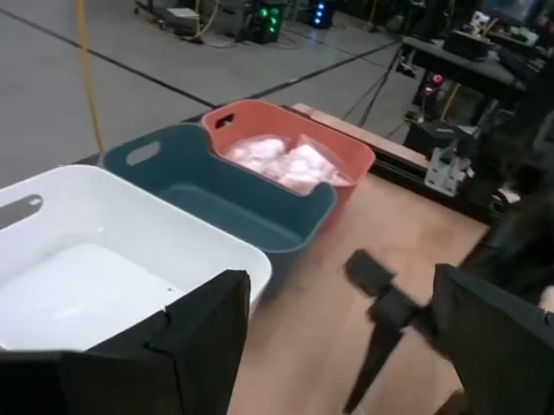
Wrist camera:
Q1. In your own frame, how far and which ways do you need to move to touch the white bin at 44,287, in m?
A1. 0.221 m left / 0.104 m down / 0.162 m forward

